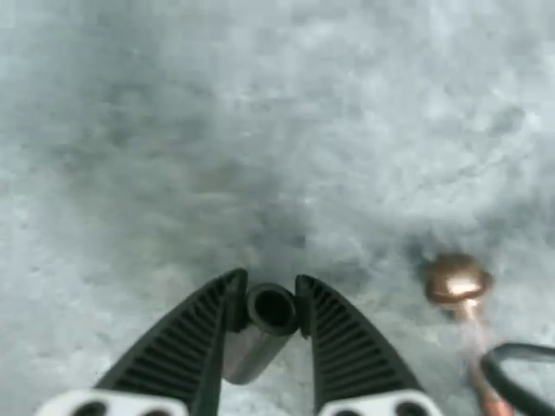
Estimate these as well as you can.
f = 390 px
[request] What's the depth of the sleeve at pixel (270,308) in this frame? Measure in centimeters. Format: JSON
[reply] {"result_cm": 12.5}
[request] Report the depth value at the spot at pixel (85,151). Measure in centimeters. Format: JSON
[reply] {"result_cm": 16.3}
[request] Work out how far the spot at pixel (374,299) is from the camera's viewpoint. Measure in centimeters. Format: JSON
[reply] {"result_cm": 14.6}
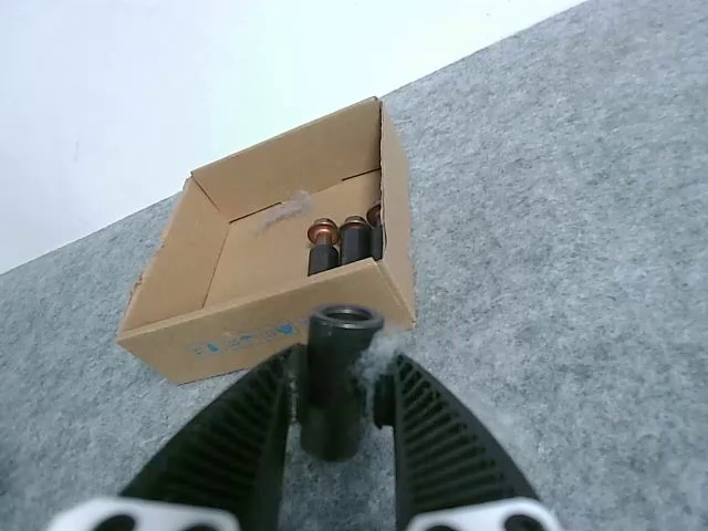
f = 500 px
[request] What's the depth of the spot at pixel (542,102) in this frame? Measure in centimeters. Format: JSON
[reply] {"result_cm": 31.1}
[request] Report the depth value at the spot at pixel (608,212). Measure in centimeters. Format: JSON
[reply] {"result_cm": 23.2}
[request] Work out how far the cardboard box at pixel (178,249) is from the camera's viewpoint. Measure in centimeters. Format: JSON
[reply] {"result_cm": 31.8}
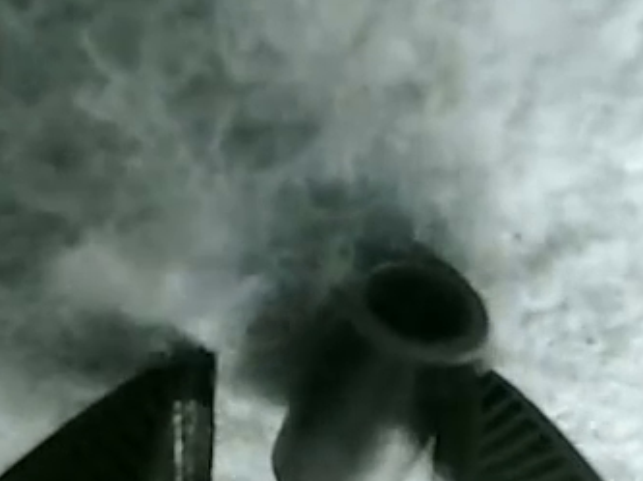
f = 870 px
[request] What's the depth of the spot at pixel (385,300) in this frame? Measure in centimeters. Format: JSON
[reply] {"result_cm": 11.0}
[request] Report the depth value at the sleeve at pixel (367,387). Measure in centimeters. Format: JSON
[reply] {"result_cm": 10.7}
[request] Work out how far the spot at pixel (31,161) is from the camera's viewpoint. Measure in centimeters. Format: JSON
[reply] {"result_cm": 10.1}
